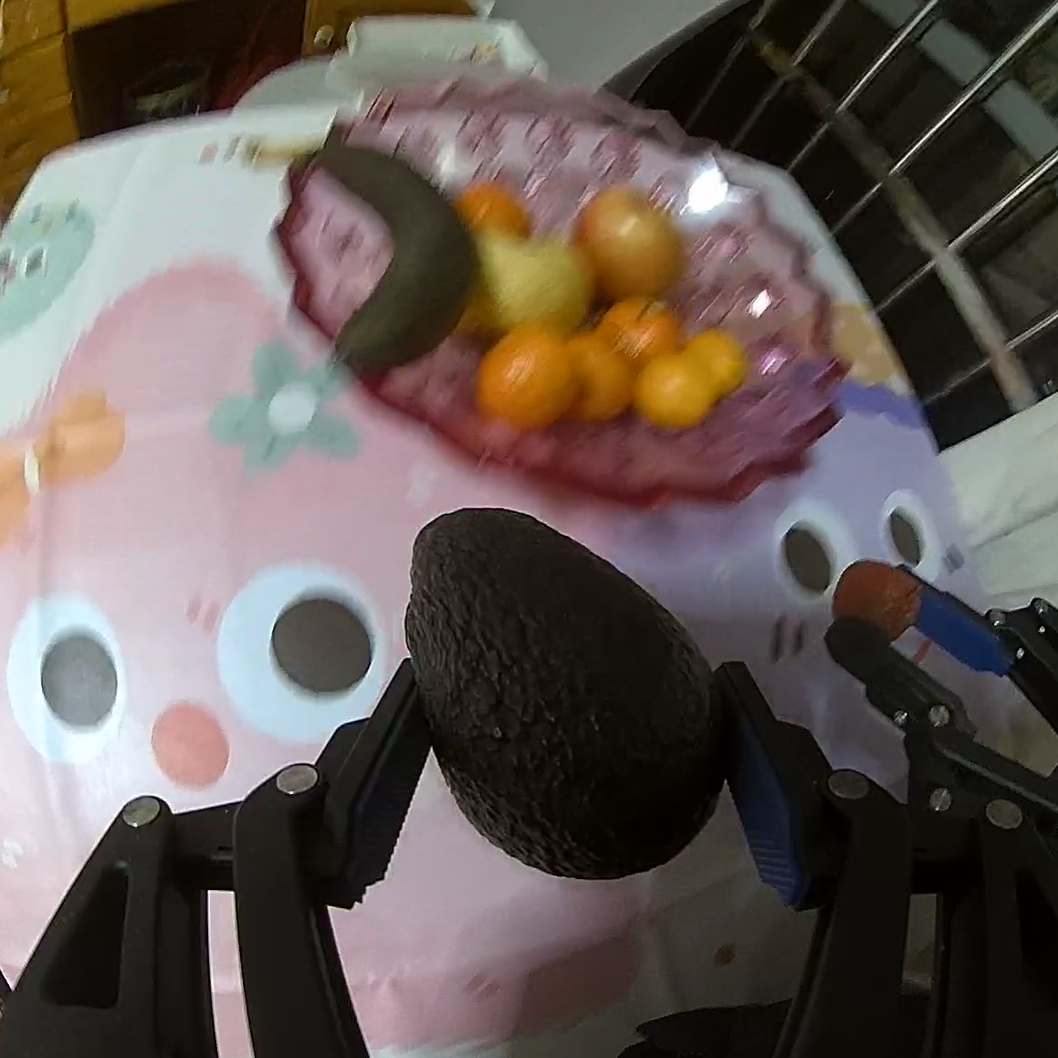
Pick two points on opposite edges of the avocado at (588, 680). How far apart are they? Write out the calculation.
Physical size ≈ 5.0 cm
Endpoints: (428, 721), (700, 653)
Size in the image = √((700 − 428)² + (721 − 653)²) = 280 px
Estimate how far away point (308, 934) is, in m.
0.047
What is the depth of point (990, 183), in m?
0.346
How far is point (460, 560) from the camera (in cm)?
9.6
